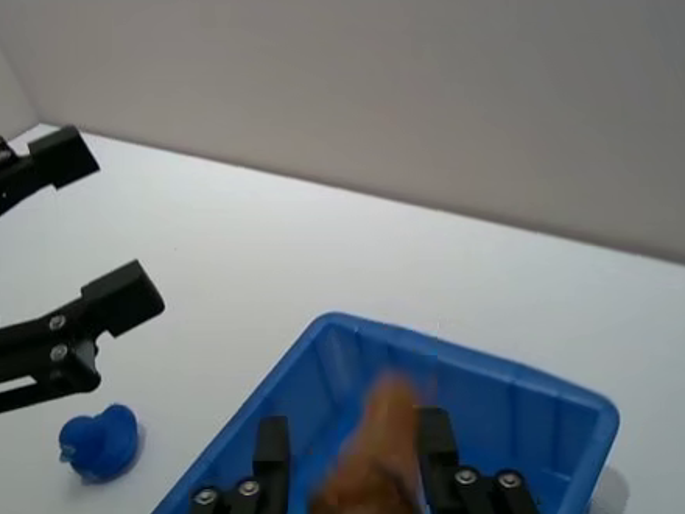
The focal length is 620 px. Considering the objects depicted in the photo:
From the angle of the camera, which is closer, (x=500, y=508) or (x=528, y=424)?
(x=500, y=508)

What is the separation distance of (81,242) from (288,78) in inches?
10.91

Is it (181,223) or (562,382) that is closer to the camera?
(562,382)

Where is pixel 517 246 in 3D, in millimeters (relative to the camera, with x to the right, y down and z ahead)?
(143, -8, 505)

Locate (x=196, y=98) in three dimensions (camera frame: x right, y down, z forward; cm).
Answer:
(-16.3, -17.6, 68.9)

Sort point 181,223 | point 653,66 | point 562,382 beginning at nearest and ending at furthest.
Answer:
point 562,382 → point 653,66 → point 181,223

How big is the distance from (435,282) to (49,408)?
0.317m

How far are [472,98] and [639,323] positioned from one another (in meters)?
0.208

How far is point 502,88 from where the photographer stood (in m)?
0.465

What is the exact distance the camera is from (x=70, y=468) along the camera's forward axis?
41.6cm

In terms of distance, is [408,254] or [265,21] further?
[265,21]

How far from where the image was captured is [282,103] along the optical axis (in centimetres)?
61.3

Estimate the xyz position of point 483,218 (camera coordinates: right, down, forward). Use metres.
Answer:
(0.125, -0.034, 0.550)

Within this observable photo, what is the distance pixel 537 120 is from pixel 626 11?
3.87 inches

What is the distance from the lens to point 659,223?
0.454m

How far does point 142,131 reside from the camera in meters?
0.795

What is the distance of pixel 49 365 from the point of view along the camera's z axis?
0.530ft

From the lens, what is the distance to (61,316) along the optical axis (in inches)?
6.67

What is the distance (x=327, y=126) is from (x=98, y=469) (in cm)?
36.4

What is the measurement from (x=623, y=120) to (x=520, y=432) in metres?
0.231

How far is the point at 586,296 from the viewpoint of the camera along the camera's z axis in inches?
17.61

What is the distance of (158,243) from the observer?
61.3 cm

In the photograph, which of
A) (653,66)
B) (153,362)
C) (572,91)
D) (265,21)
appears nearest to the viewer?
(653,66)
